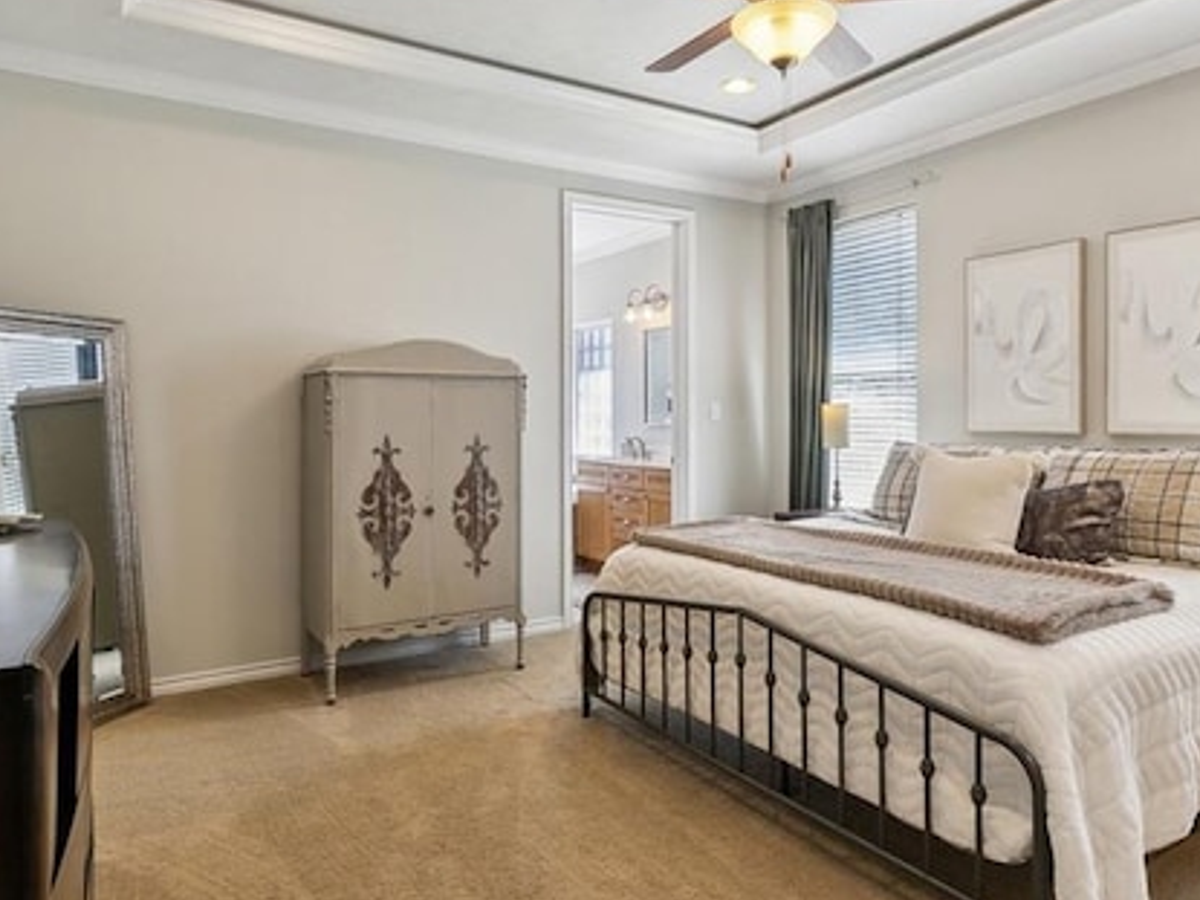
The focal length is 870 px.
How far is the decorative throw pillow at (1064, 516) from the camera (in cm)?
314.1
